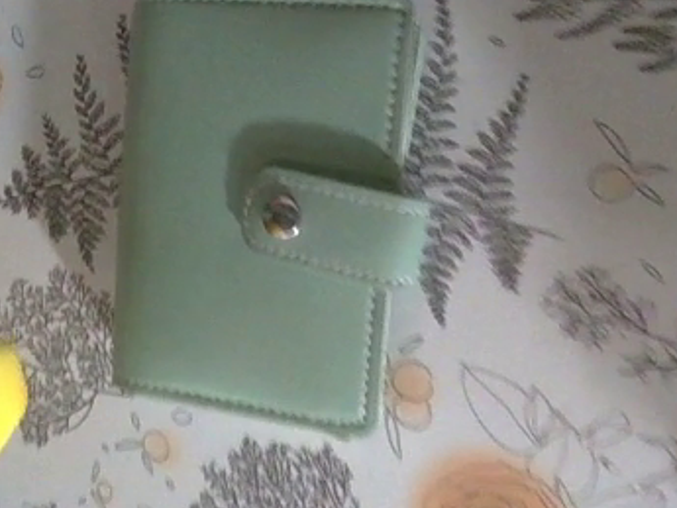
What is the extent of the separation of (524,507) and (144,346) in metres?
0.104

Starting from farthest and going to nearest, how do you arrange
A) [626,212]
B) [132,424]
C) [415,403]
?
[132,424]
[415,403]
[626,212]

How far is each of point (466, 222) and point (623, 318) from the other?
41 millimetres

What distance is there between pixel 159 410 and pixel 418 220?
0.101 metres

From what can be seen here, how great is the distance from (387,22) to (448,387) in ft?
0.290

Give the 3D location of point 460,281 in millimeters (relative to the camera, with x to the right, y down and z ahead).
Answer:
(29, 7, 186)

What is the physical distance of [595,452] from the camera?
180 mm

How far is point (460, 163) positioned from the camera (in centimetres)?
18.3

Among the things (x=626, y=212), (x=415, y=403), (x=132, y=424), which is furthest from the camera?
(x=132, y=424)

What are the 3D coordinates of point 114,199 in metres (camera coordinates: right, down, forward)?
(-0.064, -0.016, 0.218)

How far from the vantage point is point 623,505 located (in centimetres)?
17.9

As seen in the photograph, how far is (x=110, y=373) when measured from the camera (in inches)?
8.89

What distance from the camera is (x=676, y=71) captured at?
0.164 metres

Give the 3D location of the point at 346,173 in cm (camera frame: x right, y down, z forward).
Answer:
(0.2, -1.8, 17.5)

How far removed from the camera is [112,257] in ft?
0.723

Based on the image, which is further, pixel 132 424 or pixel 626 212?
pixel 132 424

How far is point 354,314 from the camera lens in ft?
0.591

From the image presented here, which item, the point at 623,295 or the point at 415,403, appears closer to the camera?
the point at 623,295

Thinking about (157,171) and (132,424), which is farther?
(132,424)

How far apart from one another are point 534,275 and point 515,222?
0.043 feet

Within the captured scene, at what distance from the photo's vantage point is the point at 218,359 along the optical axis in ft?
0.629

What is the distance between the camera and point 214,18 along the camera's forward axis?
0.182 m
